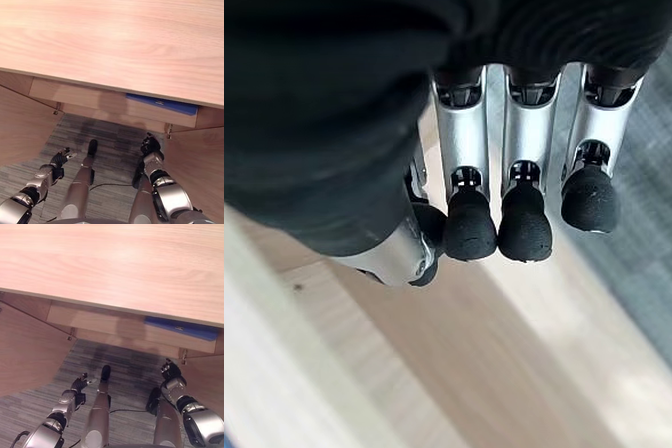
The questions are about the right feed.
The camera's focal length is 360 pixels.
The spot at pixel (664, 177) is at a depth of 0.518 metres.
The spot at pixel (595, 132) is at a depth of 0.126 metres.
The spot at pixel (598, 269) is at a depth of 0.546 metres.
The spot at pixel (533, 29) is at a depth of 0.069 metres.
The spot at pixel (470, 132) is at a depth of 0.128 metres.
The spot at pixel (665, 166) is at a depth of 0.516 metres.
